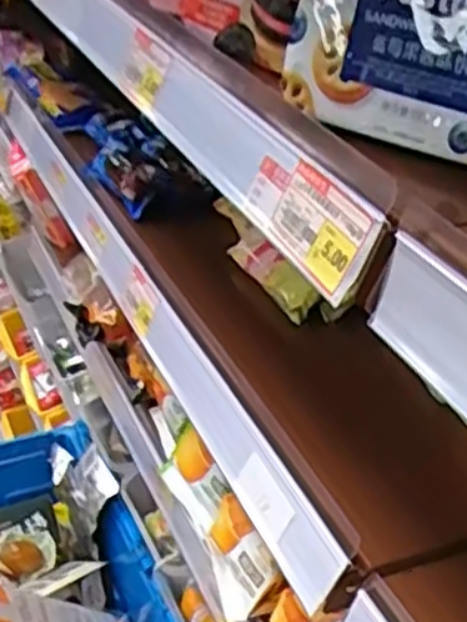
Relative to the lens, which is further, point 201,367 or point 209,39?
point 201,367

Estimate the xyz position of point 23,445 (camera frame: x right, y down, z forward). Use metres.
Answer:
(-0.249, 0.161, 1.042)

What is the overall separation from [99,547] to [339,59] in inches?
26.20

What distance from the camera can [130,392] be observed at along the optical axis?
2.863 feet

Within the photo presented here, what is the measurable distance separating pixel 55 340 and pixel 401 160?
821 millimetres

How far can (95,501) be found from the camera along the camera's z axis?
912 mm

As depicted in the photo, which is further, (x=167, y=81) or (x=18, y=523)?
(x=18, y=523)

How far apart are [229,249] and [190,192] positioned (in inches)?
4.85

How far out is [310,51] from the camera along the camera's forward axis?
0.43 meters

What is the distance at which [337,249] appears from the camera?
37.8 centimetres

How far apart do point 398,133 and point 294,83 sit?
6.1 cm

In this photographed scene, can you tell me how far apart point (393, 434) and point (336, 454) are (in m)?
0.05

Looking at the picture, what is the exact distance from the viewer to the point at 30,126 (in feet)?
3.41

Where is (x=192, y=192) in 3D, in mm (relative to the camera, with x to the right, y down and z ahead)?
(-37, -109, 845)

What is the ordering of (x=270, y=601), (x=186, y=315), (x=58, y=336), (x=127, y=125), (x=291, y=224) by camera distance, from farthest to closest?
1. (x=58, y=336)
2. (x=127, y=125)
3. (x=186, y=315)
4. (x=270, y=601)
5. (x=291, y=224)

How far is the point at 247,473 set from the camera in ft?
1.80

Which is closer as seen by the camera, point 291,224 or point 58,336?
point 291,224

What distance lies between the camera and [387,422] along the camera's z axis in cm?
60.1

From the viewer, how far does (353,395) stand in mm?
633

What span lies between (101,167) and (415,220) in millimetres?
560

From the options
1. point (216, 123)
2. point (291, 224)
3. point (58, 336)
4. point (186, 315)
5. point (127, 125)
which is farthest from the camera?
point (58, 336)

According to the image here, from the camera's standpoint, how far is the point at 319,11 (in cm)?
42.7

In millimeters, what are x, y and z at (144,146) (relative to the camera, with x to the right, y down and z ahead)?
(-85, -156, 882)
